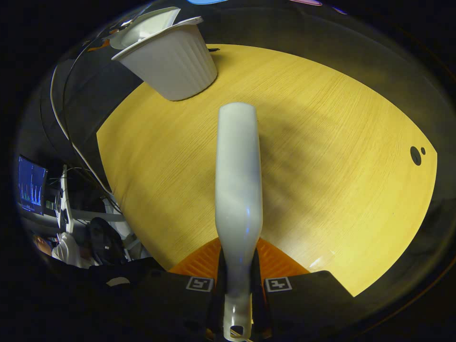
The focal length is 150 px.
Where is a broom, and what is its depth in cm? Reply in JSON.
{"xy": [238, 180], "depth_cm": 10.6}
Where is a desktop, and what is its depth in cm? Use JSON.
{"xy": [336, 166], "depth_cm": 23.1}
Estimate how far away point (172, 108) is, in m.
0.336
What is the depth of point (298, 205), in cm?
23.5
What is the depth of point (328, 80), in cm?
25.6
